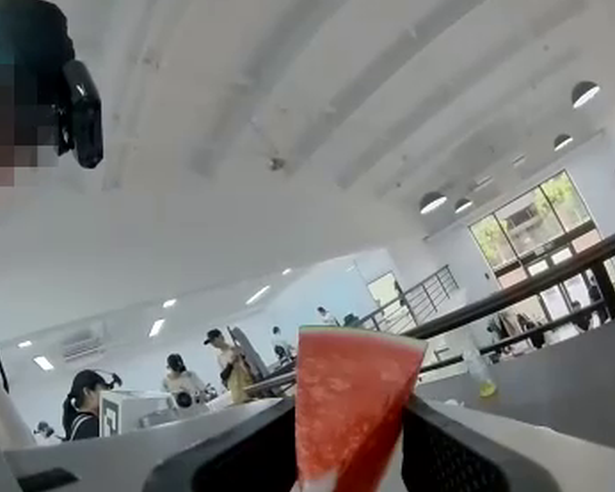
The estimated distance from the watermelon slice seen at (349,430) to the point at (231,253) is 11.4 ft.
The depth of the point at (434,80) is 11.9 ft.
Comparing the watermelon slice seen at (349,430) with the point at (361,137), the object at greater depth is the point at (361,137).
Comparing the point at (231,253) and the point at (276,41), the smaller distance from the camera belongs to the point at (276,41).
